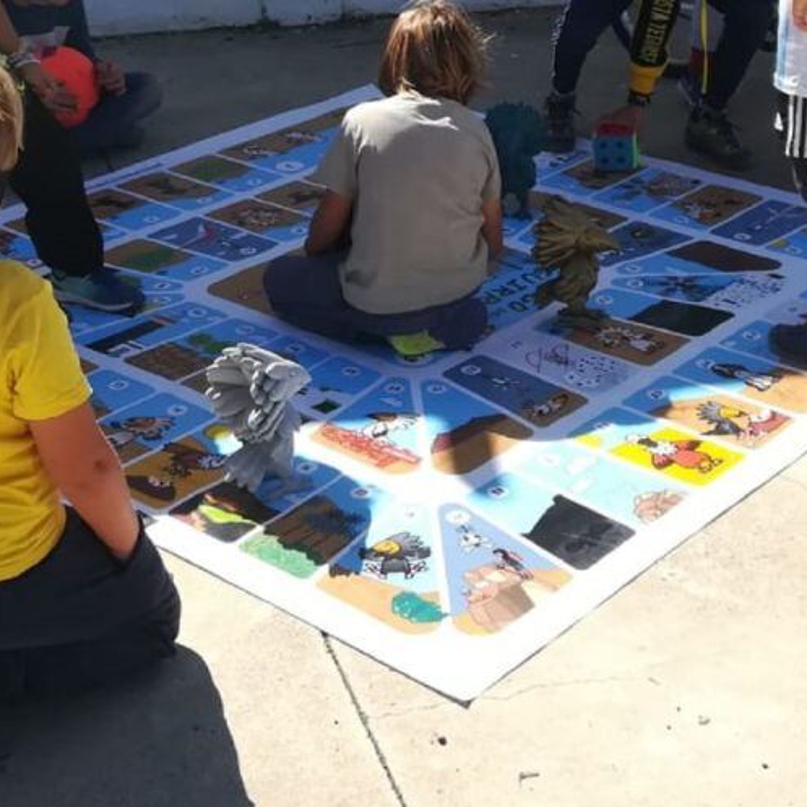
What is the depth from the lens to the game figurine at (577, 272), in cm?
380.1
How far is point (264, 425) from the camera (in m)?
3.135
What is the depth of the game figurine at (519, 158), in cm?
444.1
